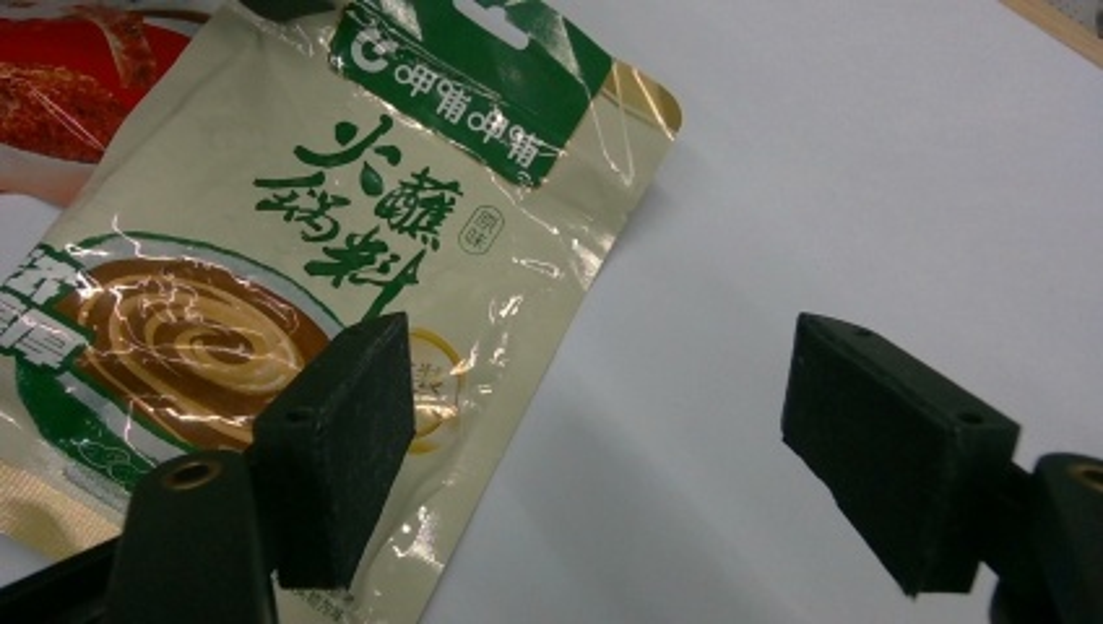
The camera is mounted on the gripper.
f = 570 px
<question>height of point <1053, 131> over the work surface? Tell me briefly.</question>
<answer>Relative to the work surface, the height of point <1053, 131> is 0 millimeters.</answer>
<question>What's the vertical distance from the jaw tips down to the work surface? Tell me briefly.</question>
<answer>The tool tip's height over the work surface is 40 millimeters.</answer>
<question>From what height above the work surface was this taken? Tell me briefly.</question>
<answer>The lens's height over the work surface is 139 millimeters.</answer>
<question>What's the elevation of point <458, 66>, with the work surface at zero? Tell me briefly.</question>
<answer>Point <458, 66> is 29 millimeters above the work surface.</answer>
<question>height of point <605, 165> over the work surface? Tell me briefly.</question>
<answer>Point <605, 165> is 20 millimeters above the work surface.</answer>
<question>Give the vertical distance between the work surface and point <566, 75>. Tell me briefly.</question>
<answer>Point <566, 75> is 33 millimeters above the work surface.</answer>
